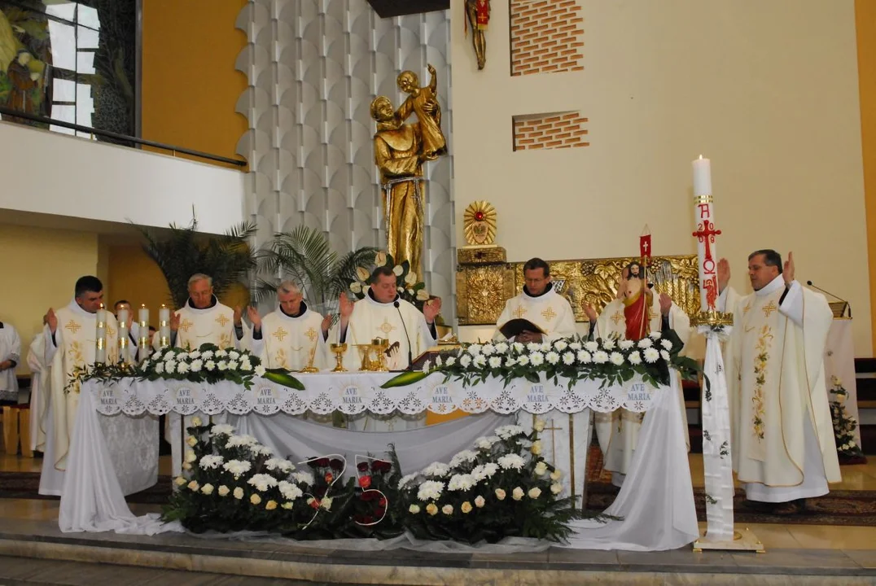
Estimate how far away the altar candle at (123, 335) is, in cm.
566.4
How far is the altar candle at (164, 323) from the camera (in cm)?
574.2
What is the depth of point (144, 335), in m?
5.840
